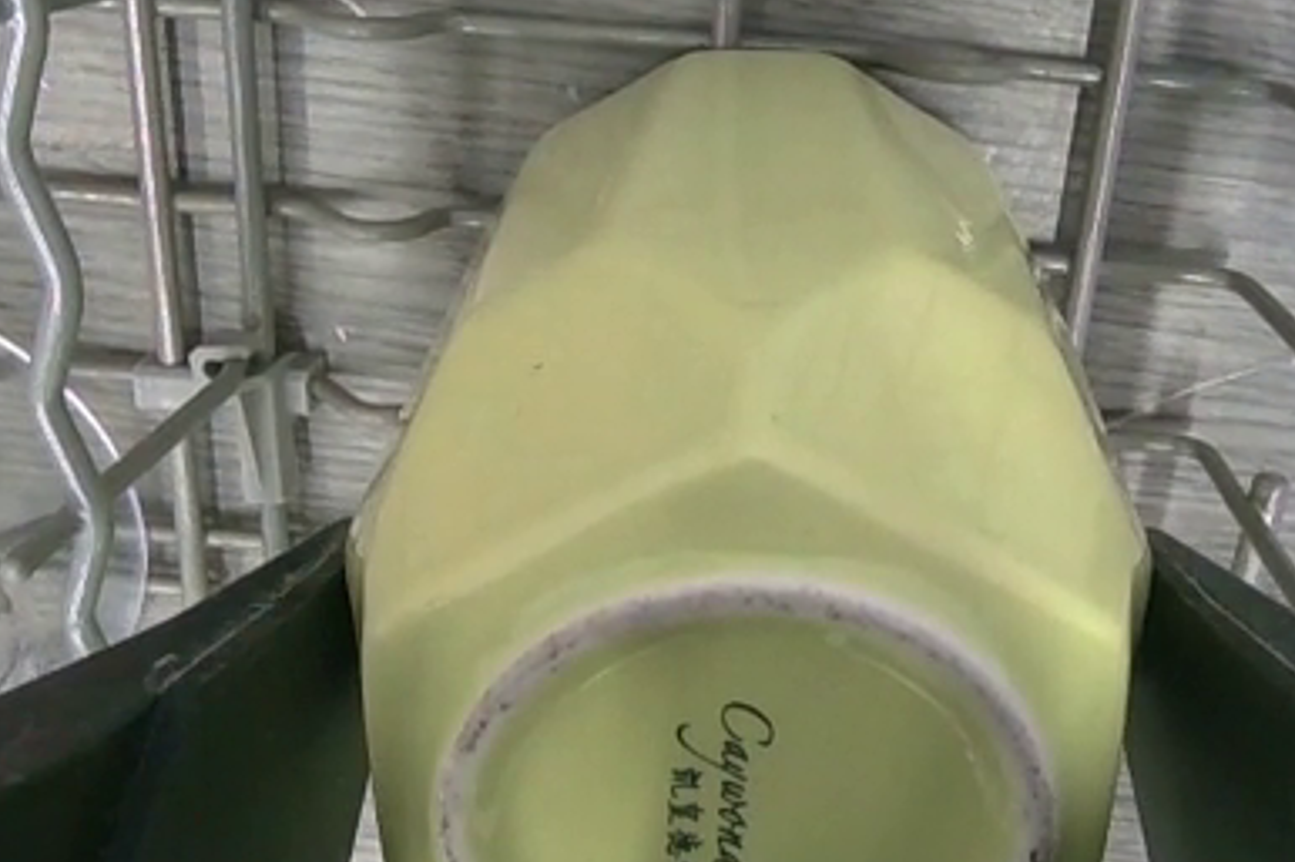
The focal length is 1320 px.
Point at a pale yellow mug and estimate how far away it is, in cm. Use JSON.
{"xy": [753, 585], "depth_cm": 9.1}
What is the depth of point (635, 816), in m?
0.102
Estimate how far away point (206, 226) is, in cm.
20.3
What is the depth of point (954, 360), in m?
0.109
